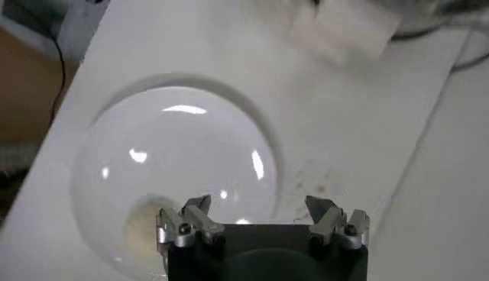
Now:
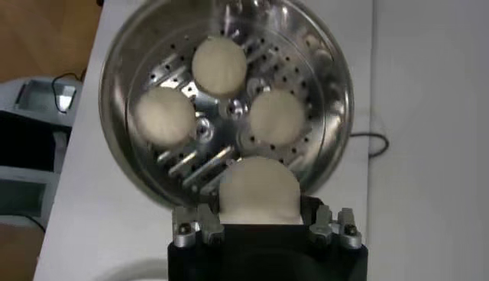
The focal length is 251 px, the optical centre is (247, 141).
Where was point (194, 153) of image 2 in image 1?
out of view
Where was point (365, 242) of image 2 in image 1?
[414, 149]
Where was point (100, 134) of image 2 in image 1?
out of view
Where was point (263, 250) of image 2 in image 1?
on the gripper
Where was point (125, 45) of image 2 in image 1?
out of view
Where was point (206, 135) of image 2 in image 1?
out of view
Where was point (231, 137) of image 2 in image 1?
out of view
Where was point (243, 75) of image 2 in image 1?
out of view
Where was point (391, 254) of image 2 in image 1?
[431, 169]
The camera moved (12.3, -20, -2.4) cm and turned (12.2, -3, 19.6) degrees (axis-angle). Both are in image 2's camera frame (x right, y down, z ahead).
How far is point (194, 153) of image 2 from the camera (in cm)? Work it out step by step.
Match in image 1: out of view, so can't triangulate
Depth ≈ 34.9 cm
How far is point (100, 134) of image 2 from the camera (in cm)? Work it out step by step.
Match in image 1: out of view, so can't triangulate
Depth ≈ 47.8 cm
